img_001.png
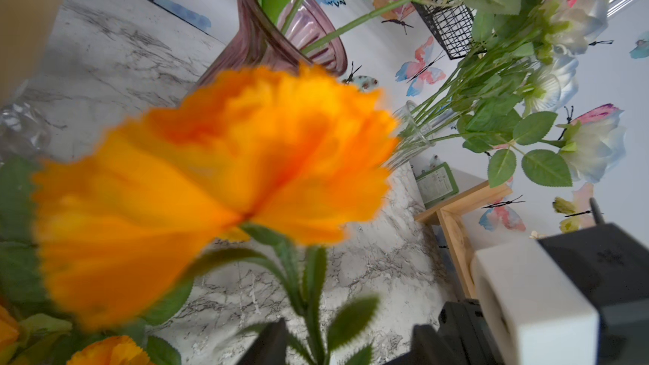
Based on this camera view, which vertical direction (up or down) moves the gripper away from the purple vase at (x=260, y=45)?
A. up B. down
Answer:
B. down
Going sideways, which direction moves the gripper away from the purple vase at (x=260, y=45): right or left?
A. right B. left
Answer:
A. right
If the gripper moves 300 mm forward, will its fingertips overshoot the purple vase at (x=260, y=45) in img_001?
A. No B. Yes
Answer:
B. Yes
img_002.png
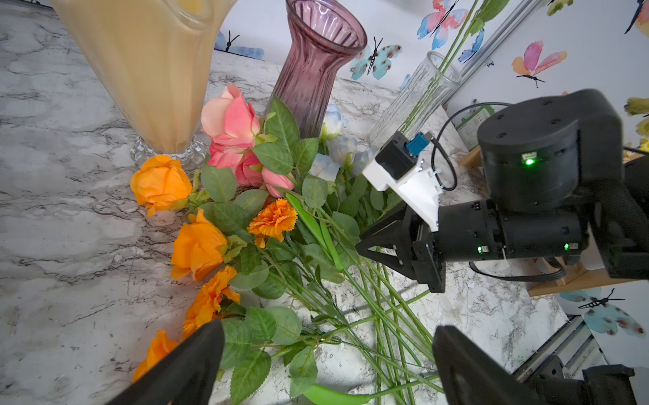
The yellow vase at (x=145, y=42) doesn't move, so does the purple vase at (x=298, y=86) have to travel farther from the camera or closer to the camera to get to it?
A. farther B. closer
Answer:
B. closer
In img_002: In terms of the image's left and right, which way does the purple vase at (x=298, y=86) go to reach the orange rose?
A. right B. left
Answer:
B. left
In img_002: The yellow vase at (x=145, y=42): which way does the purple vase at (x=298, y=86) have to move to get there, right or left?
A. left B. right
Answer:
A. left
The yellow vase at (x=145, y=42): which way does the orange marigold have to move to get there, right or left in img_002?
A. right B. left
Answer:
B. left
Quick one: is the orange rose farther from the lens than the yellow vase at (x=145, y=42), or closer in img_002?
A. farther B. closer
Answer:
A. farther
